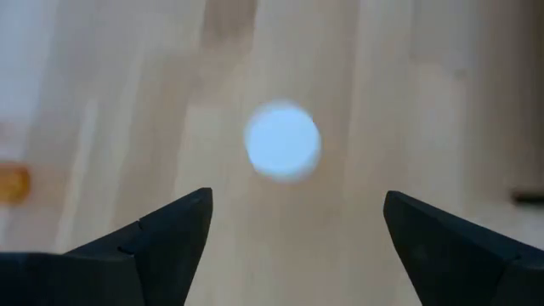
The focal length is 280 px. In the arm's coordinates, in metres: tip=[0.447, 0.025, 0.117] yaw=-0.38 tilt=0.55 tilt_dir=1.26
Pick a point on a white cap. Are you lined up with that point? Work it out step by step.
White cap: pixel (282, 141)
Going straight down, the gripper lands at: (293, 207)
Error right in the image ≈ -0.008 m
Error up in the image ≈ 0.038 m
Image right, in the arm's axes = (cos(yaw), sin(yaw)) = (cos(-0.38), sin(-0.38)) = (0.929, -0.371)
Image up, in the arm's axes = (-sin(yaw), cos(yaw)) = (0.371, 0.929)
Move = error right × image right + error up × image up = -0.008 × (0.929, -0.371) + 0.038 × (0.371, 0.929) = (0.007, 0.038) m
Goal = tip + move = (0.447, 0.025) + (0.007, 0.038) = (0.454, 0.063) m
Length of the move = √(0.007² + 0.038²) = 0.039 m
Lined up (within 0.02 m)? 0.039 ≥ 0.02, so no
